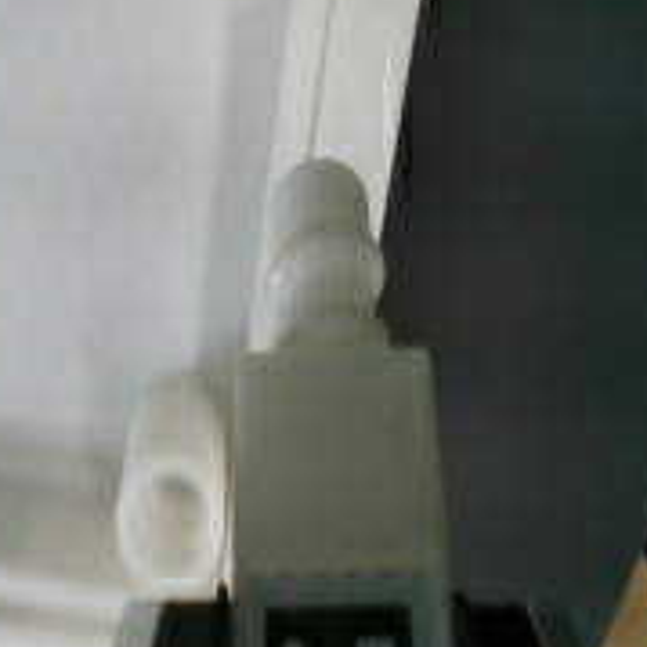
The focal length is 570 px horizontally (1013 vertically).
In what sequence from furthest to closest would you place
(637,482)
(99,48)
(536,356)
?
(637,482), (536,356), (99,48)

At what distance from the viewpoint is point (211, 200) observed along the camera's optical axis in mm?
175

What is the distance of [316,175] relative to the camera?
0.319 ft

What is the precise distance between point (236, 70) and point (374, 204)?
1.81 inches

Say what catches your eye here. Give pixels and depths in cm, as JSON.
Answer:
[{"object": "leg", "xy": [334, 413], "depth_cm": 8.1}]

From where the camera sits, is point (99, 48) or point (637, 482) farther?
point (637, 482)

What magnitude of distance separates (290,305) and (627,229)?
158 mm

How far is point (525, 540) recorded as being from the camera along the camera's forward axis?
0.791 ft

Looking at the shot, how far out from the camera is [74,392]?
0.189m

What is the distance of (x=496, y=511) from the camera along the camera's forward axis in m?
0.234

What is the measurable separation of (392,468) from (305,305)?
0.020 metres

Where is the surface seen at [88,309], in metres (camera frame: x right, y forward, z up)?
(-0.075, 0.181, 0.003)

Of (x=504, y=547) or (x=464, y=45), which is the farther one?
(x=504, y=547)

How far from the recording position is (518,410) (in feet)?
0.719

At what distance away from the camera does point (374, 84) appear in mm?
146

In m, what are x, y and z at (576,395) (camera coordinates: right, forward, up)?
(0.096, 0.221, -0.016)

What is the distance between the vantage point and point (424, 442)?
0.081 m

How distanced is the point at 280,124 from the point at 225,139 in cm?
2.3
